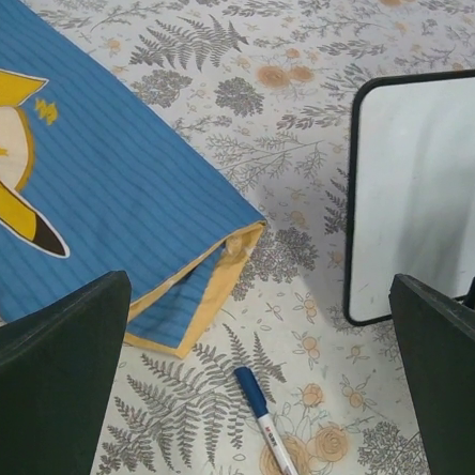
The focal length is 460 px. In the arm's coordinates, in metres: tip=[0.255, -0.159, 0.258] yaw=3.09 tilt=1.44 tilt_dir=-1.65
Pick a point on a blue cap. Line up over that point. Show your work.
Blue cap: at (245, 378)
Going straight down, the gripper lands at: (200, 417)
Offset right in the picture ≈ 0.033 m
Offset up in the picture ≈ 0.030 m
Picture right, in the arm's axes = (cos(yaw), sin(yaw)) = (cos(3.09), sin(3.09)) = (-0.999, 0.052)
Picture up, in the arm's axes = (-sin(yaw), cos(yaw)) = (-0.052, -0.999)
Move = offset right * picture right + offset up * picture up = 0.033 * (-0.999, 0.052) + 0.030 * (-0.052, -0.999) = (-0.035, -0.028) m
Target = tip + move = (0.255, -0.159) + (-0.035, -0.028) = (0.220, -0.187) m
Distance to move = sqrt((-0.035)^2 + (-0.028)^2) = 0.045 m
Lined up already (within 0.02 m)? 0.045 >= 0.02, so no
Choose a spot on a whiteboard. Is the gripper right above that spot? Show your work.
Whiteboard: at (472, 139)
Going straight down, the gripper lands at: (200, 417)
Offset right in the picture ≈ 0.187 m
Offset up in the picture ≈ 0.187 m
Picture right, in the arm's axes = (cos(yaw), sin(yaw)) = (cos(3.09), sin(3.09)) = (-0.999, 0.052)
Picture up, in the arm's axes = (-sin(yaw), cos(yaw)) = (-0.052, -0.999)
Move = offset right * picture right + offset up * picture up = 0.187 * (-0.999, 0.052) + 0.187 * (-0.052, -0.999) = (-0.197, -0.177) m
Target = tip + move = (0.255, -0.159) + (-0.197, -0.177) = (0.058, -0.336) m
Distance to move = sqrt((-0.197)^2 + (-0.177)^2) = 0.265 m
Lined up (within 0.02 m)? 0.265 >= 0.02, so no
